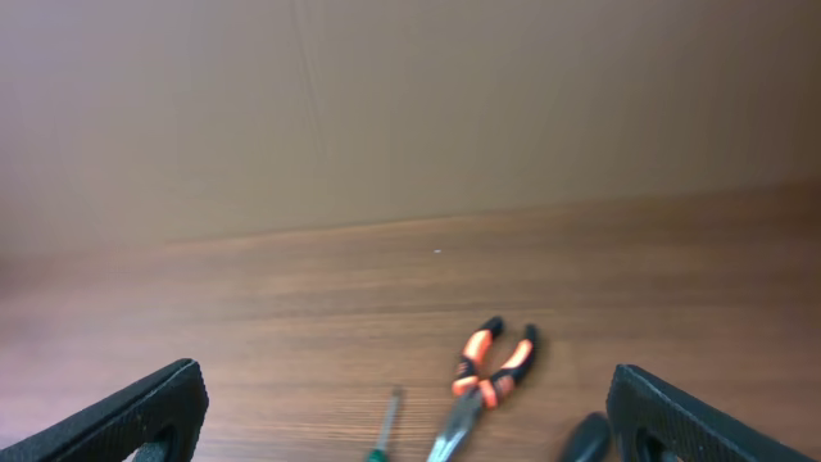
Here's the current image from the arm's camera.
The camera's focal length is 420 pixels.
Question: The pliers — how far ahead of the fingertips along the approach axis (cm)?
Answer: Approximately 16.2 cm.

Question: Which way is the pliers from the fingertips, left or right, and how far (cm)?
Answer: It comes to 5.5 cm to the right.

Question: Based on the wrist camera, what up or down move of the end effector aligns it with the pliers (cm)?
Answer: Looks like 17.1 cm down.

